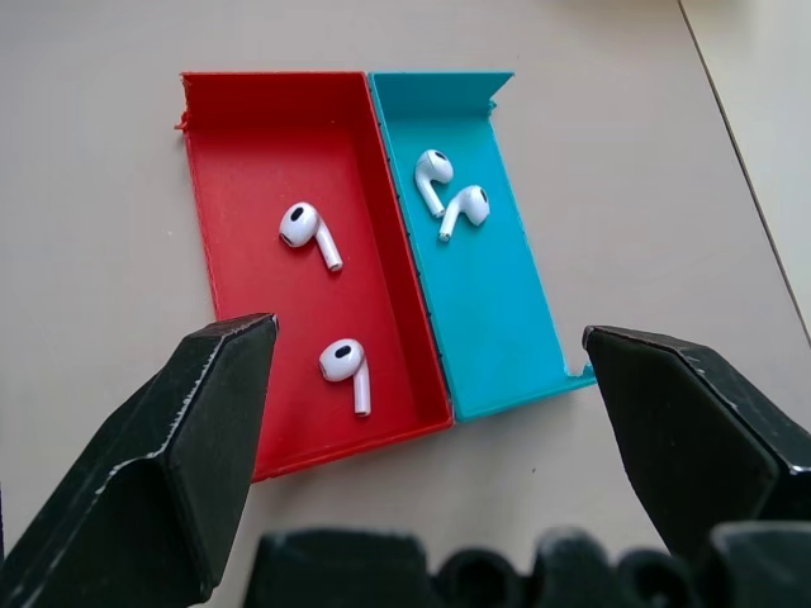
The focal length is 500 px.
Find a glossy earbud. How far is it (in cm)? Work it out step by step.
Pixel: (302, 222)
Opposite edges: (284, 215), (335, 246)
Span in the image = √((335 − 284)² + (246 − 215)²) = 60 px
True span ≈ 2.4 cm
Distance = focal length × true span ÷ span in the image = 500 × 2.4 ÷ 60 = 20.0 cm
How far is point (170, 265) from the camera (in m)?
0.19
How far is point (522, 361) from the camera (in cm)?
22.1
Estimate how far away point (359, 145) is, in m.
0.22
